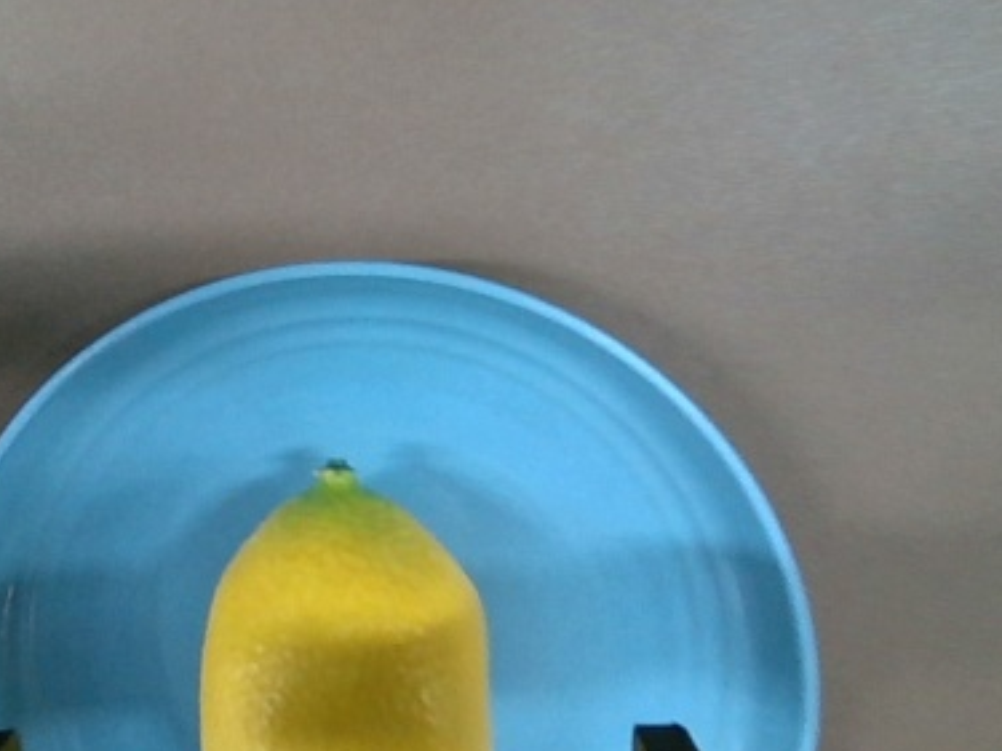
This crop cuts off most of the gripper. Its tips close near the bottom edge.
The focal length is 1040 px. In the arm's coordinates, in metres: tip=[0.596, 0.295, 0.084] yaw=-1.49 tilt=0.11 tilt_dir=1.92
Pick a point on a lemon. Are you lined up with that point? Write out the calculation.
Lemon: pixel (343, 685)
Where the gripper would land: (349, 682)
Error right in the image ≈ -0.001 m
Error up in the image ≈ -0.001 m
Image right, in the arm's axes = (cos(yaw), sin(yaw)) = (cos(-1.49), sin(-1.49)) = (0.081, -0.997)
Image up, in the arm's axes = (-sin(yaw), cos(yaw)) = (0.997, 0.081)
Move = error right × image right + error up × image up = -0.001 × (0.081, -0.997) + (-0.001) × (0.997, 0.081) = (-0.001, 0.001) m
Goal = tip + move = (0.596, 0.295) + (-0.001, 0.001) = (0.595, 0.296) m
Length of the move = √((-0.001)² + 0.001²) = 0.001 m
Lined up (within 0.02 m)? 0.001 < 0.02, so yes
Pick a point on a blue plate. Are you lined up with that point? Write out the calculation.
Blue plate: pixel (661, 522)
Where the gripper would land: (349, 682)
Error right in the image ≈ 0.061 m
Error up in the image ≈ 0.015 m
Image right, in the arm's axes = (cos(yaw), sin(yaw)) = (cos(-1.49), sin(-1.49)) = (0.081, -0.997)
Image up, in the arm's axes = (-sin(yaw), cos(yaw)) = (0.997, 0.081)
Move = error right × image right + error up × image up = 0.061 × (0.081, -0.997) + 0.015 × (0.997, 0.081) = (0.020, -0.060) m
Goal = tip + move = (0.596, 0.295) + (0.020, -0.060) = (0.616, 0.235) m
Length of the move = √(0.020² + (-0.060)²) = 0.063 m
Lined up (within 0.02 m)? 0.063 ≥ 0.02, so no
